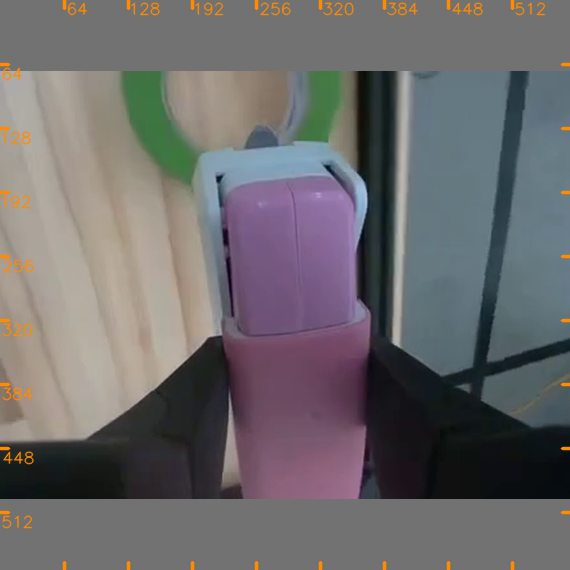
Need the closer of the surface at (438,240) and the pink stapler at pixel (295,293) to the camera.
pink stapler at pixel (295,293)
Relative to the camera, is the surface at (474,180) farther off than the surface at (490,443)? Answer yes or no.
Yes.
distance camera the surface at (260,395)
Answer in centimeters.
9.2
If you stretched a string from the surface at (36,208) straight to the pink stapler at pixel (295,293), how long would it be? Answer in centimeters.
20.5
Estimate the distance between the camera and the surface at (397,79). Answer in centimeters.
27.2
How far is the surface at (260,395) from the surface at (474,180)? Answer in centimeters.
154.0
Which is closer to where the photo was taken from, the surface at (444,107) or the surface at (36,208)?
surface at (36,208)
